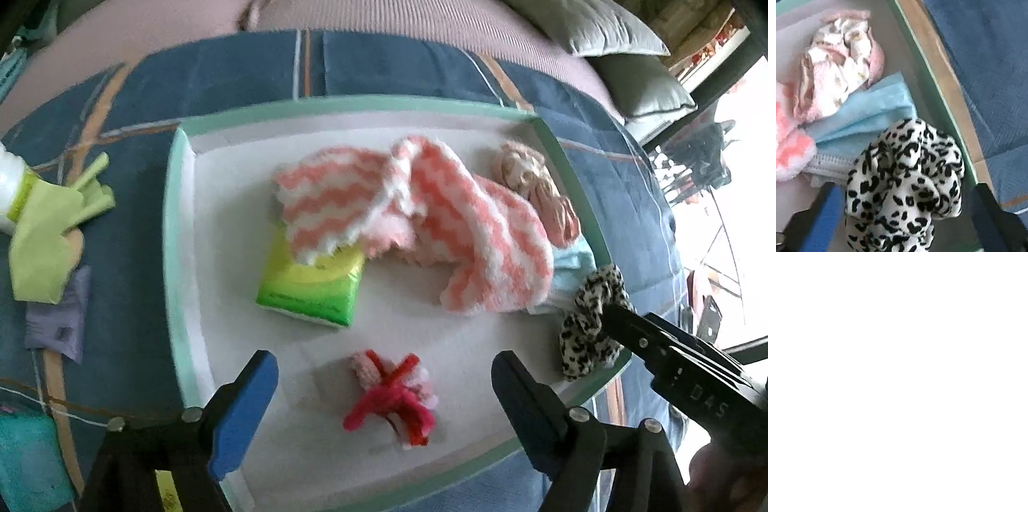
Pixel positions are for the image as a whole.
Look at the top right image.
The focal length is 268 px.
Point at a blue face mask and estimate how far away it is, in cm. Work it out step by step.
Position in the image: (868, 118)
Edges: (803, 169), (910, 93)
Size in pixels = √((910 − 803)² + (169 − 93)²) = 131 px
True size ≈ 8.5 cm
Distance from the camera = focal length × true size / size in pixels = 268 × 8.5 / 131 = 17.4 cm
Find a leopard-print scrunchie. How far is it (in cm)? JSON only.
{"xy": [901, 193], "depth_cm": 11.7}
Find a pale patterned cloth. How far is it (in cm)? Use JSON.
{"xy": [836, 62], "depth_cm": 16.7}
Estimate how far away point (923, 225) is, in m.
0.118
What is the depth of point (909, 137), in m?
0.130
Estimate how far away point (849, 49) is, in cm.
17.6
